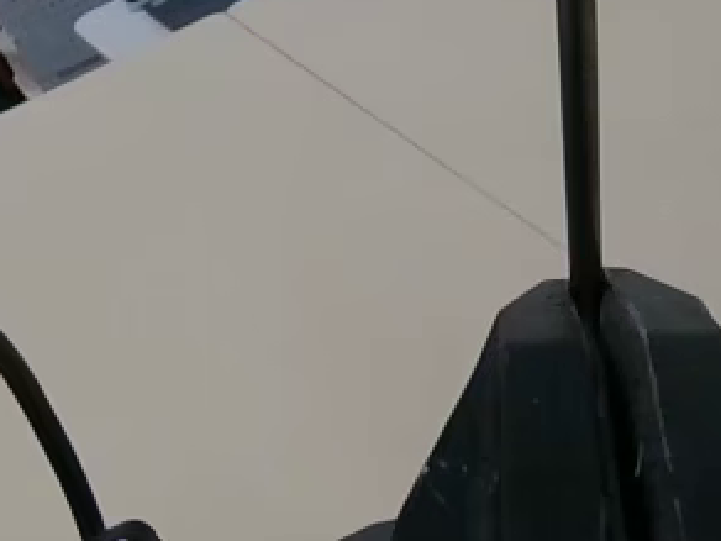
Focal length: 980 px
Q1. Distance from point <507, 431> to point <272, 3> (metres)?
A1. That's roughly 0.728 m.

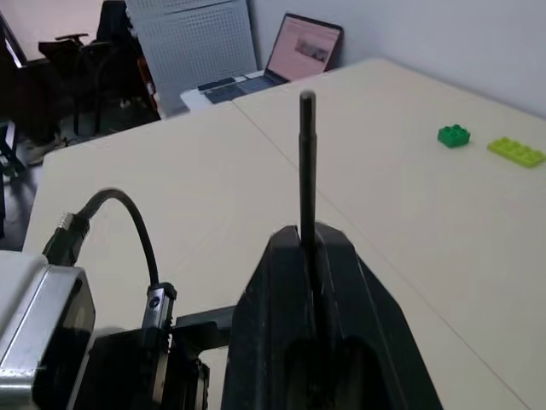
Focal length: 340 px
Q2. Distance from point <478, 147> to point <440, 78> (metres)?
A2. That's roughly 0.269 m.

